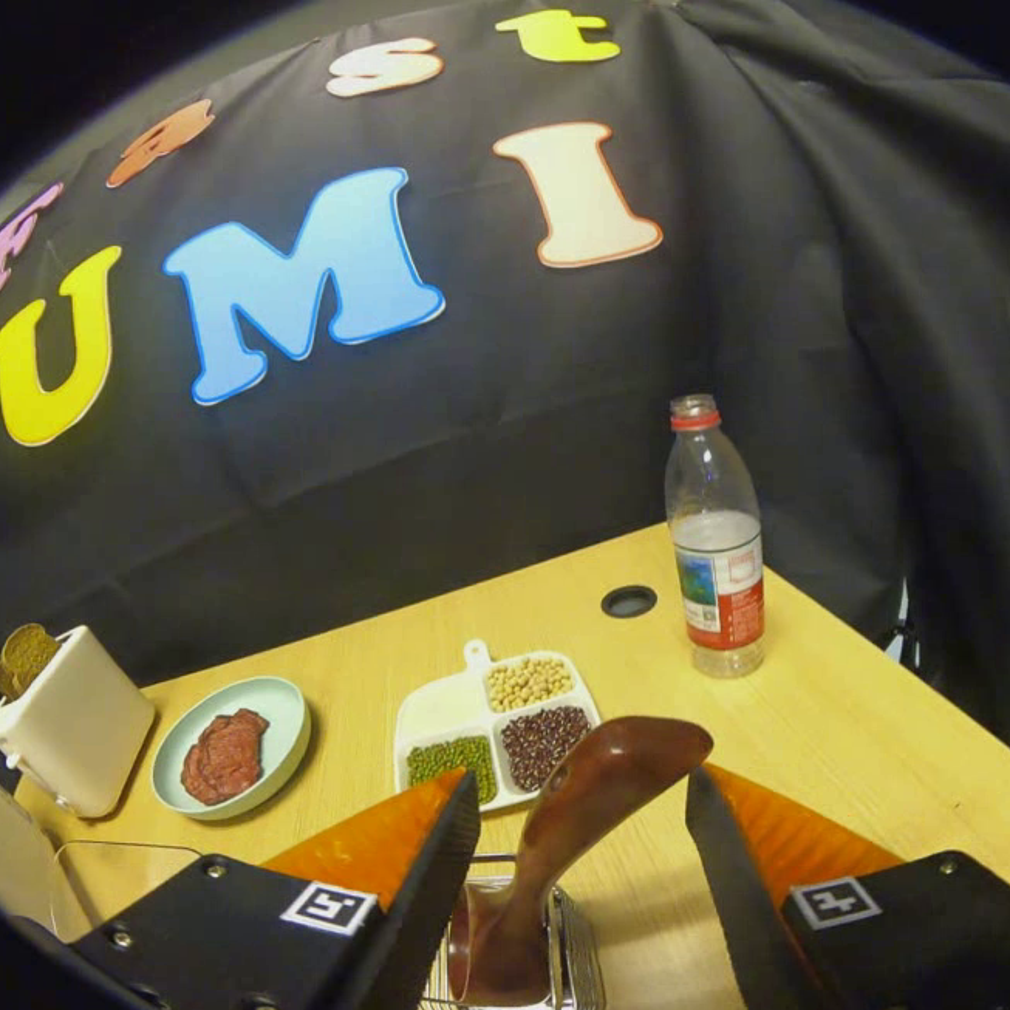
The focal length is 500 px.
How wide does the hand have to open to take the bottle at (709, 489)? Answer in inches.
Around 2.2 inches

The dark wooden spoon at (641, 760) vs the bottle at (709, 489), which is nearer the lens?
The dark wooden spoon

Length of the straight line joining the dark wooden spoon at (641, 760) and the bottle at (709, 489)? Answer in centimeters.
Around 21.9 centimeters

